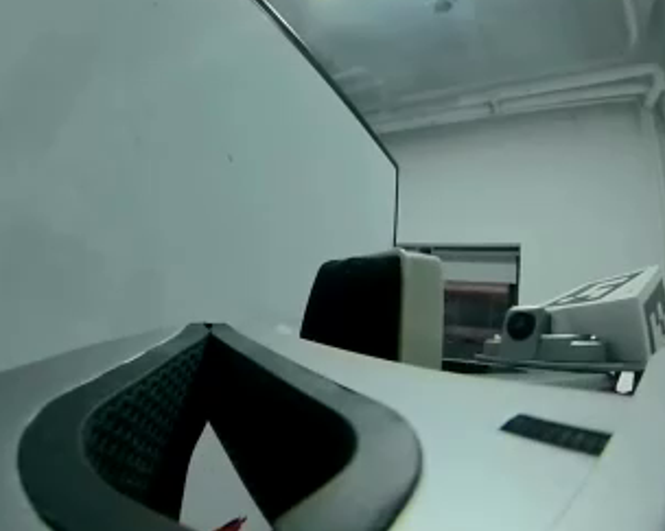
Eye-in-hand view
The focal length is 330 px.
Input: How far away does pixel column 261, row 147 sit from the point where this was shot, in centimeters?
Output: 41.2 centimeters.
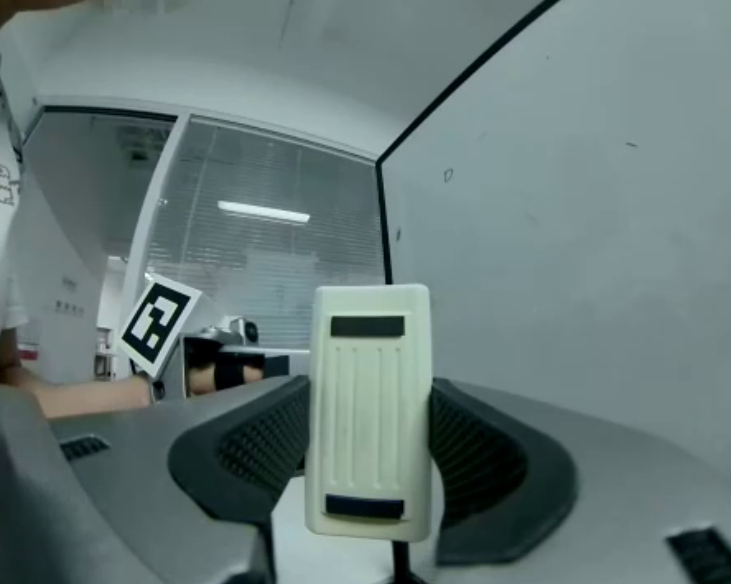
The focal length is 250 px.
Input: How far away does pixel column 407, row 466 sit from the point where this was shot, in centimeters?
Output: 8.7 centimeters.
